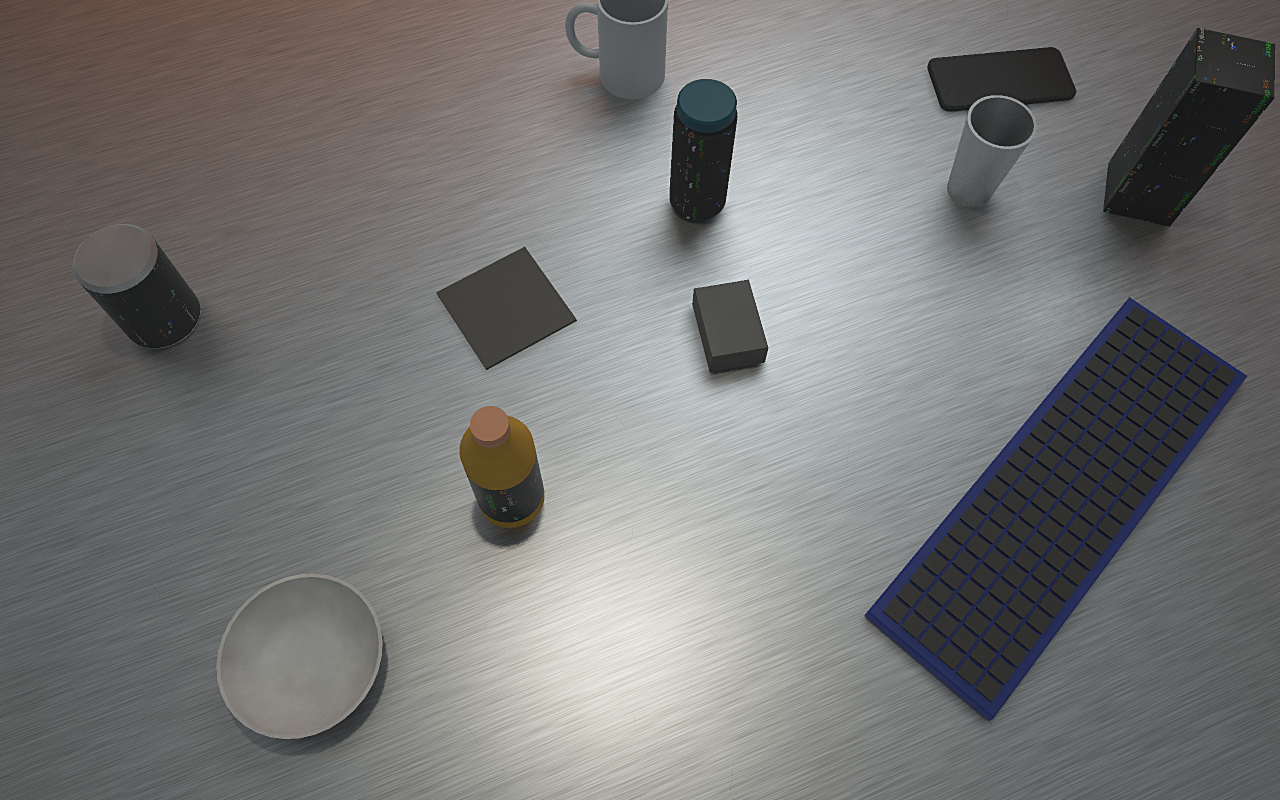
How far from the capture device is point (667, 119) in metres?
1.12

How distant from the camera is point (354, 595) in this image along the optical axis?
85.0cm

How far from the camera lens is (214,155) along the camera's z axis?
109.0 cm

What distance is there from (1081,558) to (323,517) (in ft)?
2.21

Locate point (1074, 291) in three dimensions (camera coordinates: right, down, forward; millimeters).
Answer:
(441, -110, 1023)

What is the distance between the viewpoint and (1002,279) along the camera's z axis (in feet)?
3.38

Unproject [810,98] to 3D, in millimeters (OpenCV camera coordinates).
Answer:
(191, -339, 1132)

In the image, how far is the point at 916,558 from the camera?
885 mm

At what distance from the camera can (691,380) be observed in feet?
3.20

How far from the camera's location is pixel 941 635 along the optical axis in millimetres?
856

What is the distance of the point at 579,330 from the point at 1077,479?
486 mm

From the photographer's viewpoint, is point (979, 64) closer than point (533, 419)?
No

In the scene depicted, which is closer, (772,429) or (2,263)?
(772,429)

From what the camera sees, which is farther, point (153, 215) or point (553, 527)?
point (153, 215)

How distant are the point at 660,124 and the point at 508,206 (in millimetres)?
196

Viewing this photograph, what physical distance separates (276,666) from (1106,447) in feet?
2.50

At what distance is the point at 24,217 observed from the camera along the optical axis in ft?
3.45
